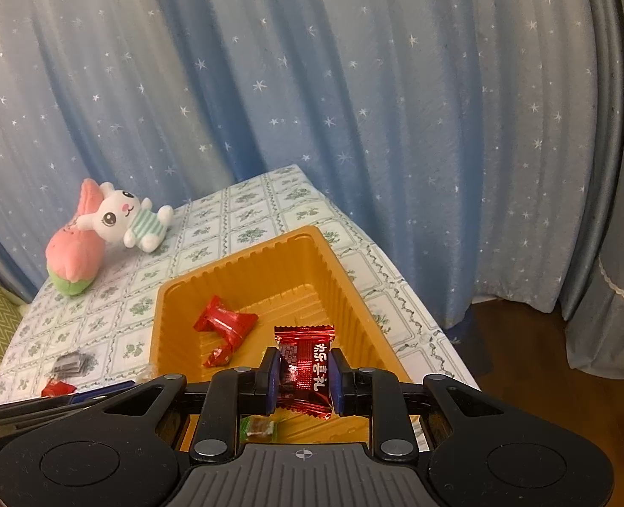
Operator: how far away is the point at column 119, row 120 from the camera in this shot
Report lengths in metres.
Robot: 0.706
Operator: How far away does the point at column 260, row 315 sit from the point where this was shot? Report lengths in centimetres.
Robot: 38.1
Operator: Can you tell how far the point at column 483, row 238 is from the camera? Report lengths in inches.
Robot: 39.6
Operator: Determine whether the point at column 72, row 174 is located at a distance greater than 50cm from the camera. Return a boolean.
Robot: true
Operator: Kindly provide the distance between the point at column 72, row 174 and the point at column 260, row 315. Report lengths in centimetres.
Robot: 88.0
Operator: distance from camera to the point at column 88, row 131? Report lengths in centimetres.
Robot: 76.0
